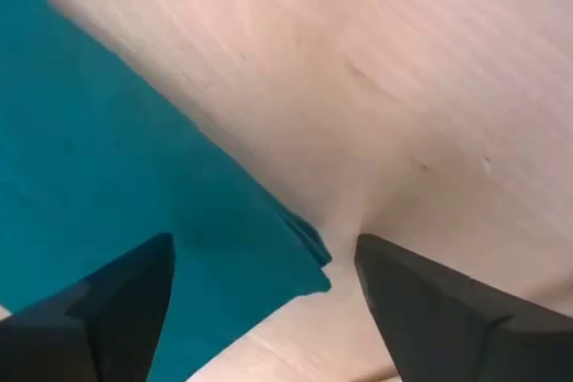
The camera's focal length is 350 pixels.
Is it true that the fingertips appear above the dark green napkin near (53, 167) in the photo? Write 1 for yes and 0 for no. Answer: 0.
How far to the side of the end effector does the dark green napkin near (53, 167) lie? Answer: That's 7.2 centimetres left.
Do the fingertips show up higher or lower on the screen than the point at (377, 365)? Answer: The fingertips are higher in the shot.
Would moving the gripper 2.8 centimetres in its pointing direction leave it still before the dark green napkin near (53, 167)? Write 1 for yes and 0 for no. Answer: 0
